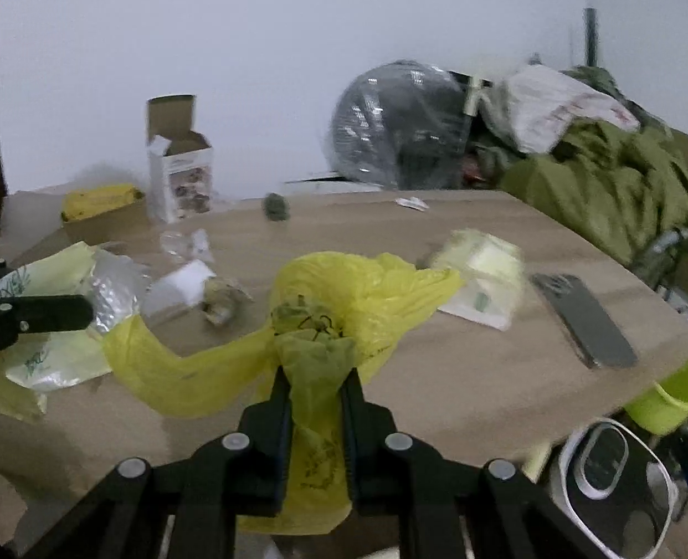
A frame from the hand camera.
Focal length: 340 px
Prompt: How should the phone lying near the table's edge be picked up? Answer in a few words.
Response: Gently, by its sides.

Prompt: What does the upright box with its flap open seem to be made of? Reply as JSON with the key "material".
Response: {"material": "cardboard"}

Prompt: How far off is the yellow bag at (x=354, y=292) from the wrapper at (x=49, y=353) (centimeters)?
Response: About 17.2 cm.

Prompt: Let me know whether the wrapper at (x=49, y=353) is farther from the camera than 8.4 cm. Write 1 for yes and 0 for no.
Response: 1

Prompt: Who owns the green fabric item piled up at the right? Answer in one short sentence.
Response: The photo doesn't show who owns it, so I can't tell.

